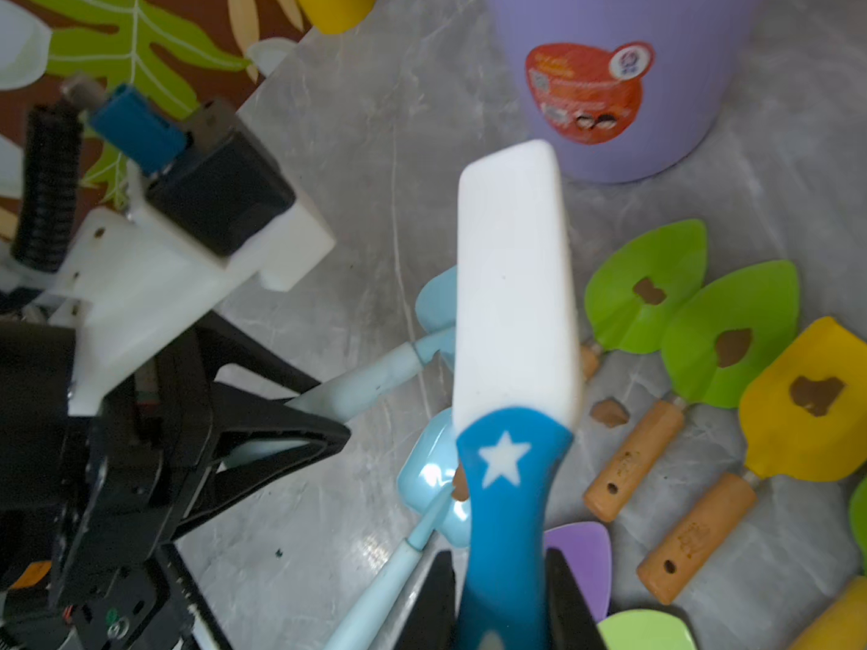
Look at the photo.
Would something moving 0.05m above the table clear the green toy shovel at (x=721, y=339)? Yes
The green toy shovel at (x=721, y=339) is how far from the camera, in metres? 0.281
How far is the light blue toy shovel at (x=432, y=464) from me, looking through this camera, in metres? 0.298
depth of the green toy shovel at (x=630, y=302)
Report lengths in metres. 0.306
